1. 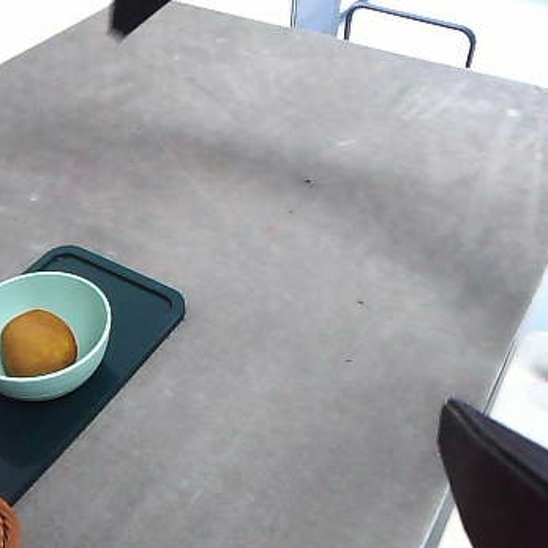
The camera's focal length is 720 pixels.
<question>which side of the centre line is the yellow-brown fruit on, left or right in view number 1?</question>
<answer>Left.</answer>
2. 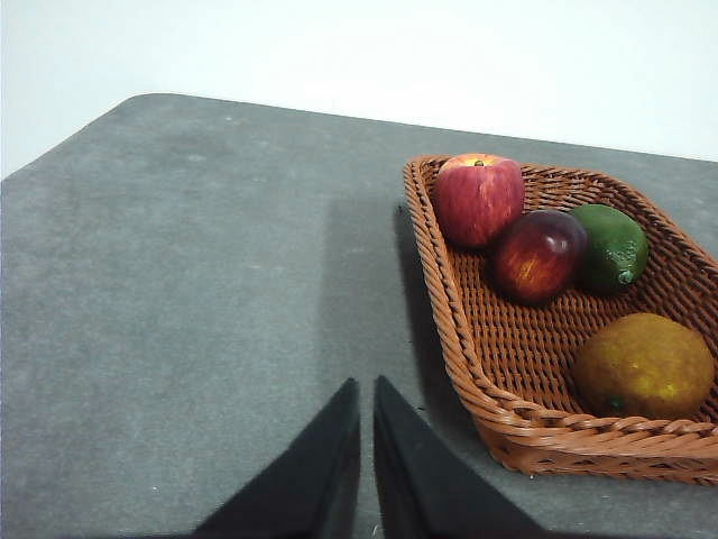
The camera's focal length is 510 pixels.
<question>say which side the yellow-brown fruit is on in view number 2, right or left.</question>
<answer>Right.</answer>
